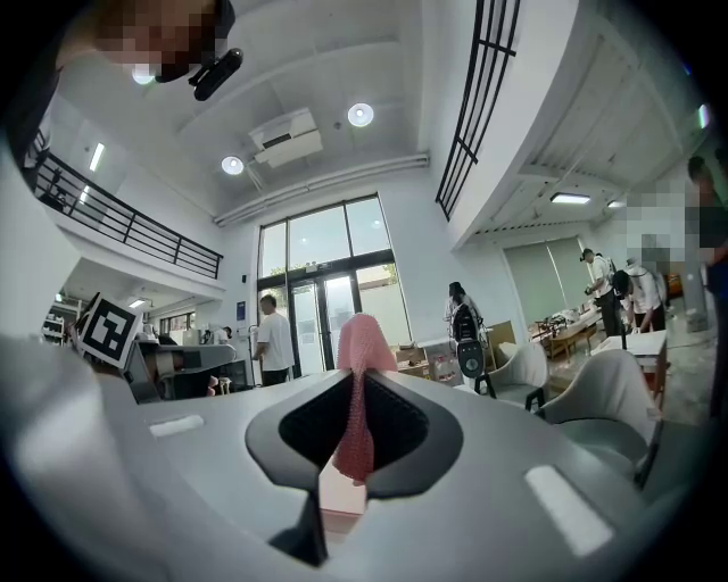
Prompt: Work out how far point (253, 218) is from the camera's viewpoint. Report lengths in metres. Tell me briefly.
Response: Looks like 4.26 metres.

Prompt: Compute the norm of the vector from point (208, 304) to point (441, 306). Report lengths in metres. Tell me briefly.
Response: roughly 5.78 metres

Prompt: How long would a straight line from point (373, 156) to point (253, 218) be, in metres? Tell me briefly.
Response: ~3.69 metres

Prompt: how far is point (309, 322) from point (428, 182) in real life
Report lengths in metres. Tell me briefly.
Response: Roughly 4.21 metres.

